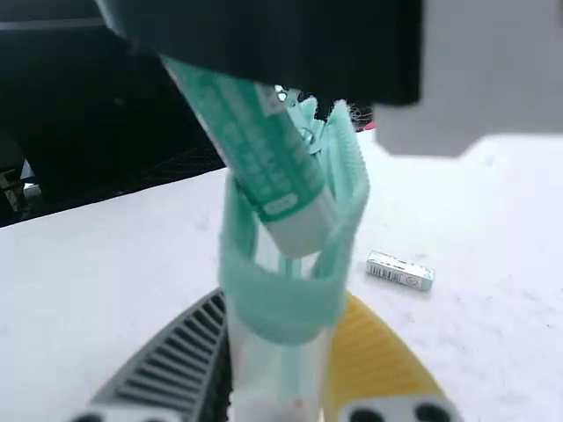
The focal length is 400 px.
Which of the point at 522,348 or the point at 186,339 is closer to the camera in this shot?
the point at 186,339

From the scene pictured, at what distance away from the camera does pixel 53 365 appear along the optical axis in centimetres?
32.3

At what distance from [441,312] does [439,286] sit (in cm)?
3.1

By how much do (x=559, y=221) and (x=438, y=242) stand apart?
13.7 cm

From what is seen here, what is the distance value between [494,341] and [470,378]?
4.3 centimetres

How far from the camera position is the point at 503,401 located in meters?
0.269

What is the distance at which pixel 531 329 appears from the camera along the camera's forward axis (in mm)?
317

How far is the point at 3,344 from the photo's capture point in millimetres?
344

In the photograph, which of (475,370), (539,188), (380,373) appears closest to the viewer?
(380,373)

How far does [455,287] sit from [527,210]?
16.6 centimetres

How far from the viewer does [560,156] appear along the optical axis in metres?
0.553

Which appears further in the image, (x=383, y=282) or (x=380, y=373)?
(x=383, y=282)

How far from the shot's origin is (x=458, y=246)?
40.9cm

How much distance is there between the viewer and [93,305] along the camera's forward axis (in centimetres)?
37.2

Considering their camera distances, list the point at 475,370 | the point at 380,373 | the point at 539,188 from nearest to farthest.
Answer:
the point at 380,373 → the point at 475,370 → the point at 539,188

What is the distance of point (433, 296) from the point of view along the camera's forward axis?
0.353 m

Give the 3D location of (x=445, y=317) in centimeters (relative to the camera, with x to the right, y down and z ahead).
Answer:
(13.8, 9.1, 33.4)

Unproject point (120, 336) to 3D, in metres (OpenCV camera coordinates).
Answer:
(-0.137, 0.108, 0.340)

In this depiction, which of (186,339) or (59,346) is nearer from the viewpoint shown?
(186,339)

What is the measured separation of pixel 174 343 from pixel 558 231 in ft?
1.471

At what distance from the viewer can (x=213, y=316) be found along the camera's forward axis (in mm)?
109

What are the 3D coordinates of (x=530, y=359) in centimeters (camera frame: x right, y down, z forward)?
(18.5, 11.1, 29.4)

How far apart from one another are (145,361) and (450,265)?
35.6cm
